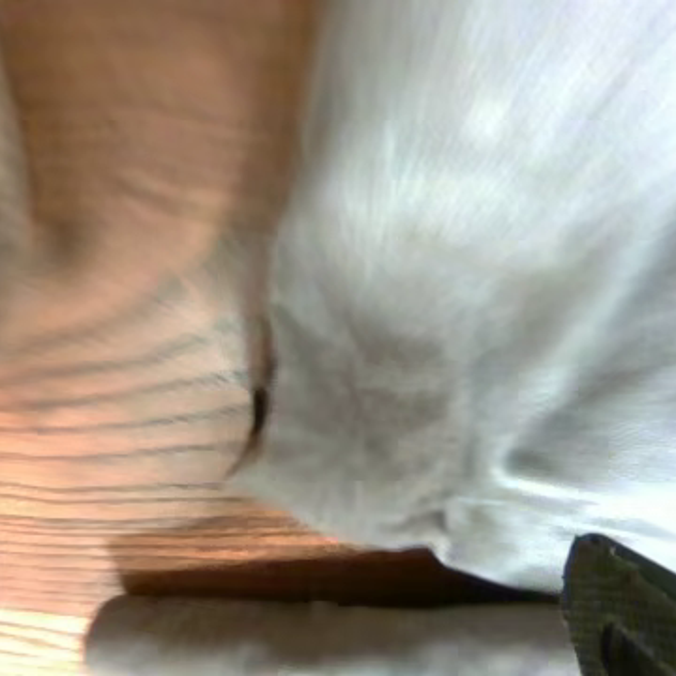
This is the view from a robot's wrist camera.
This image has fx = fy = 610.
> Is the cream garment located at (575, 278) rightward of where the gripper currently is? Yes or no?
Yes
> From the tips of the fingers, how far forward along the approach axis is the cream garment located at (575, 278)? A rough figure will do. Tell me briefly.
About 0.03 m along the axis.
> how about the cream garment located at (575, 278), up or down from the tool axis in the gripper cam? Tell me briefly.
Move up in the image.
